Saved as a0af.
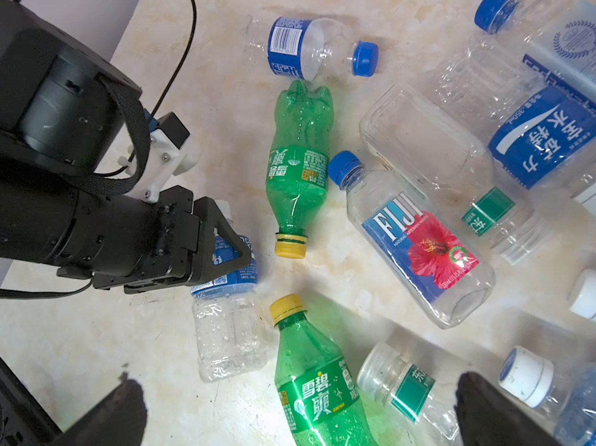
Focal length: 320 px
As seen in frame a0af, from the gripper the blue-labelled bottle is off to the right.
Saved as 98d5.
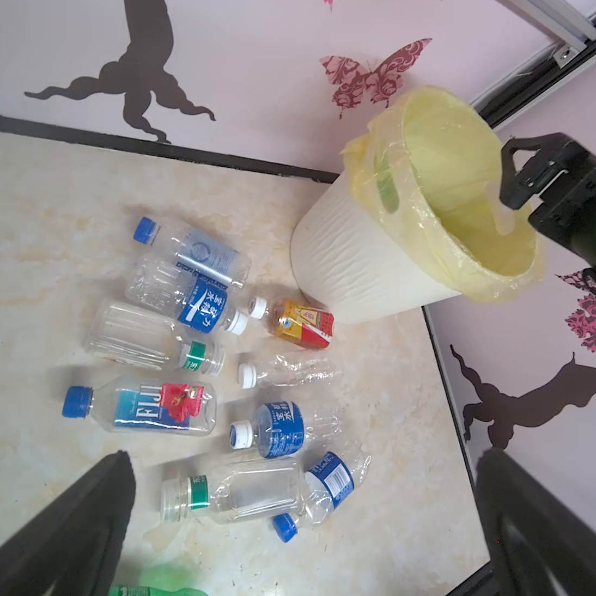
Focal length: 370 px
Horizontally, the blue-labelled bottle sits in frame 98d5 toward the left.
